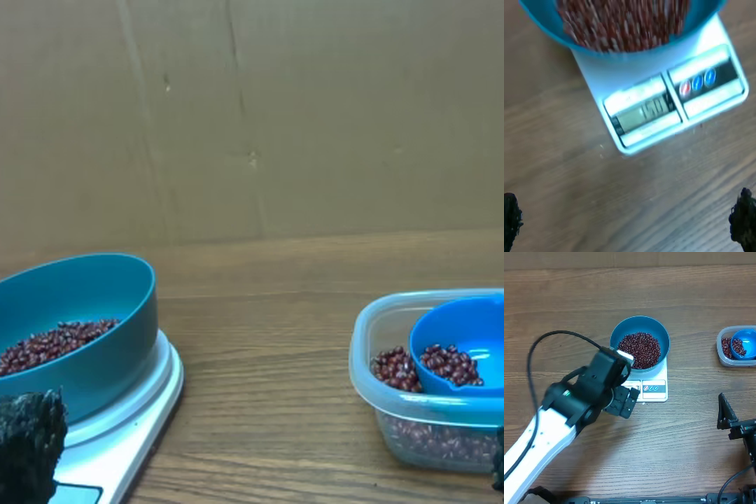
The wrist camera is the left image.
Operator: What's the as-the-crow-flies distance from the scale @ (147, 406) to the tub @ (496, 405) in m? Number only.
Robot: 0.240
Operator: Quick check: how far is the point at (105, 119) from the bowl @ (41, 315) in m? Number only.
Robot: 0.334
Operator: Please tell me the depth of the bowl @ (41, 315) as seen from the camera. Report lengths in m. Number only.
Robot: 0.420
